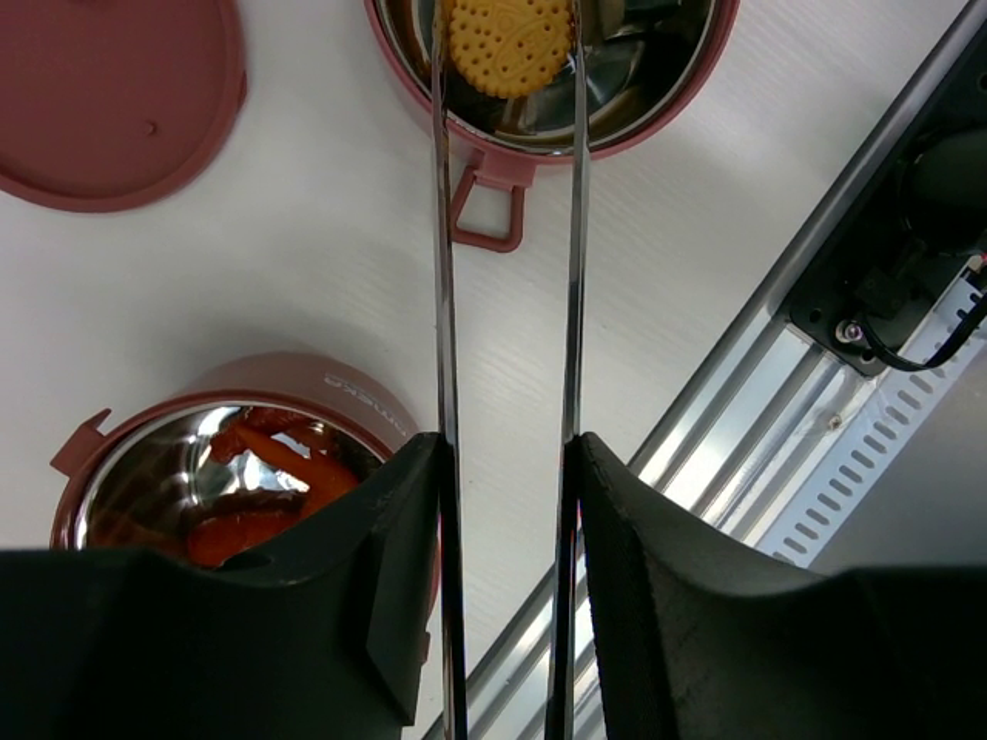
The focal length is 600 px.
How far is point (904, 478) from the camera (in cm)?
36.0
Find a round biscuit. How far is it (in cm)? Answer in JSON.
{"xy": [506, 43], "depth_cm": 23.0}
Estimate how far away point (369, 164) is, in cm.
28.8
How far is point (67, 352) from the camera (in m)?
0.294
